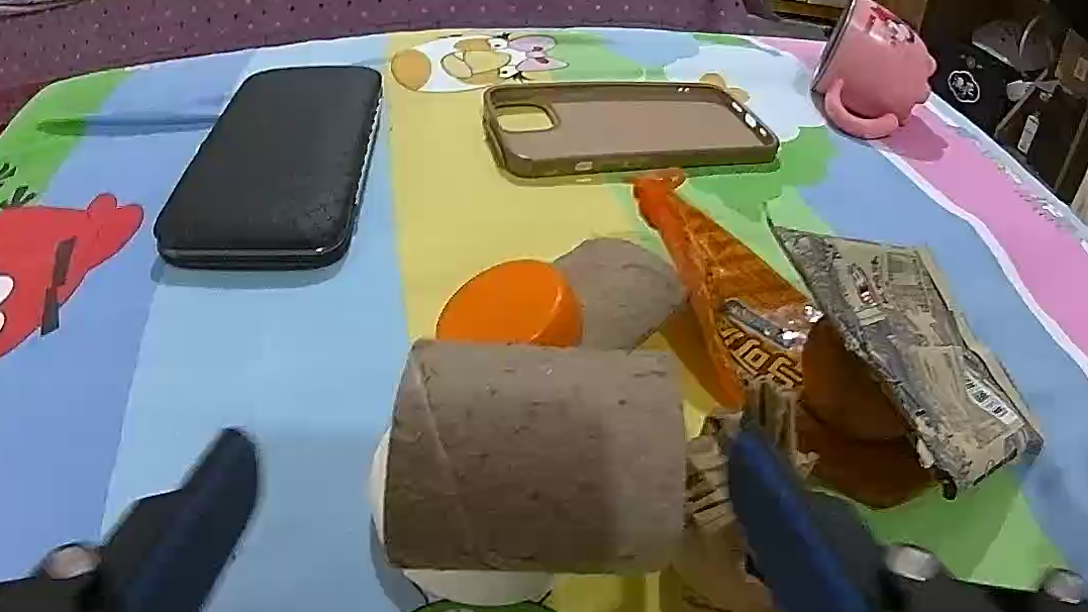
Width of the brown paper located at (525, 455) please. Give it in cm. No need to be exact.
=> 5 cm
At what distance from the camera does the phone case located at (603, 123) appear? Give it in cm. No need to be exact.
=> 31 cm
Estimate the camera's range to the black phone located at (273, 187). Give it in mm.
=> 244 mm
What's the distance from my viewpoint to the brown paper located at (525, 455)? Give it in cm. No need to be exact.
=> 11 cm
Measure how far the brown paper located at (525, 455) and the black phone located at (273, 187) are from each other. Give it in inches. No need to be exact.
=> 7 in
